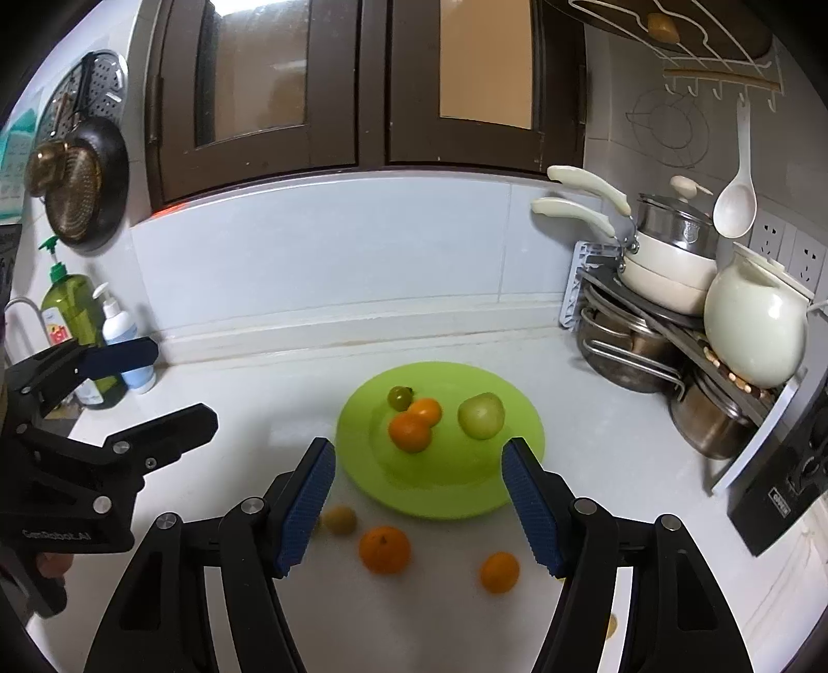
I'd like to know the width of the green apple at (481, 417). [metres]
Best guess: 0.047 m.
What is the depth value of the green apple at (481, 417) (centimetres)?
31.4 cm, roughly.
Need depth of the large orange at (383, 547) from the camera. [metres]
It's about 0.206 m away.
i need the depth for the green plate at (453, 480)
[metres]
The camera is 0.290 m from the green plate at (453, 480).
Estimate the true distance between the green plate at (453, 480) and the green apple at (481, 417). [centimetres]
Estimated: 7.0 cm.
